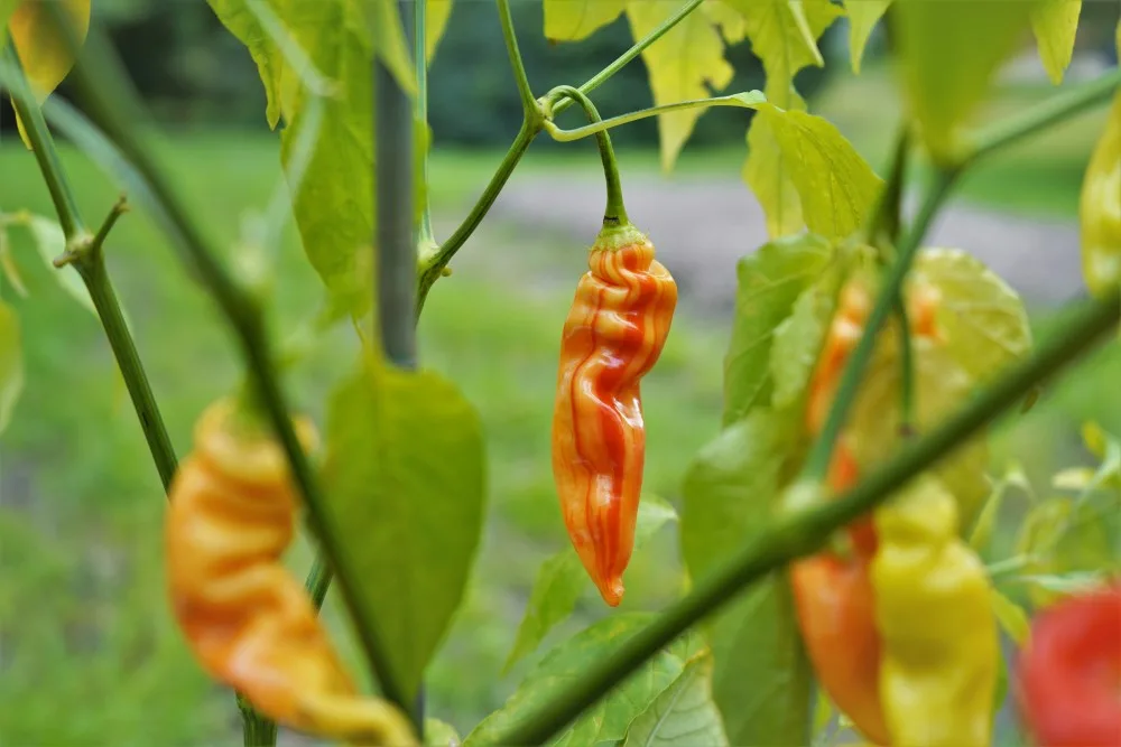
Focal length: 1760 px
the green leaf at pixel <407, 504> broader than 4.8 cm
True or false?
false
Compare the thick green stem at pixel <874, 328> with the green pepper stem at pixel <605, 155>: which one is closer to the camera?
the thick green stem
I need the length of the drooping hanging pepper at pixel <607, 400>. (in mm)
80 mm
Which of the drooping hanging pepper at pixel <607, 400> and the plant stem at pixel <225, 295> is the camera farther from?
the drooping hanging pepper
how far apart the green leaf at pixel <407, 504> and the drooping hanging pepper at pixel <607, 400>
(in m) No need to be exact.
0.12 m
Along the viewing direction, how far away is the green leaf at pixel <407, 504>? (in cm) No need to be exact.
27 cm
